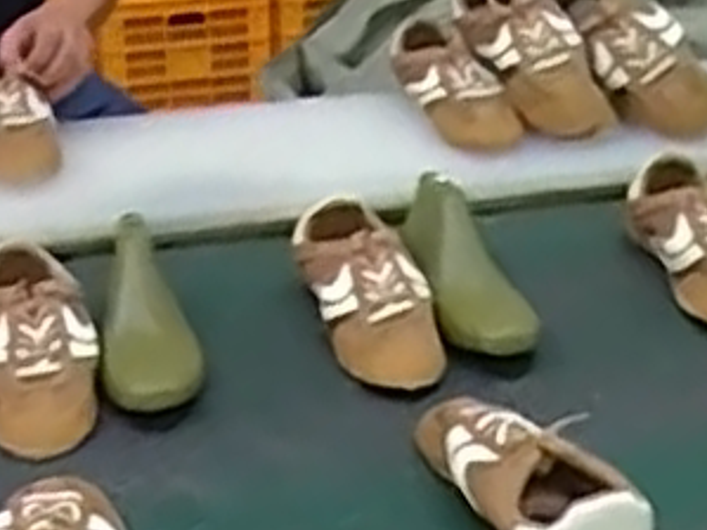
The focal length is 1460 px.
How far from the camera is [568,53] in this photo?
147.2cm

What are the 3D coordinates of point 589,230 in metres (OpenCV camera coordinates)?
(0.214, -0.031, 1.365)

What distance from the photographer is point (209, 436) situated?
1.084 meters

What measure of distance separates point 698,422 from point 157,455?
0.398 m

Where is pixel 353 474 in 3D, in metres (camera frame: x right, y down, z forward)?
(-0.001, 0.149, 1.041)

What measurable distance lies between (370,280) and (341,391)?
0.107 metres

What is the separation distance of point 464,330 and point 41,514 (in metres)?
0.403

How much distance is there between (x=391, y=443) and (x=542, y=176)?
0.446 metres

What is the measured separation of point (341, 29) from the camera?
2003mm

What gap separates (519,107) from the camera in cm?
146.9

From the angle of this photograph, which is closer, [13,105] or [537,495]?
[537,495]

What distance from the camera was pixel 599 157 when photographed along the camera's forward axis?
4.669ft

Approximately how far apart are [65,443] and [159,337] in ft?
0.415

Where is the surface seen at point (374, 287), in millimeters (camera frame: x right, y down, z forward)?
(16, 18, 1192)

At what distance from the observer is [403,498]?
39.95 inches

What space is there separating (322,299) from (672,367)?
0.280 m

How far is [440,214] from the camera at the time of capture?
1.246m

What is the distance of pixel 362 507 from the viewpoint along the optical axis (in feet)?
3.302

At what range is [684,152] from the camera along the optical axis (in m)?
1.426
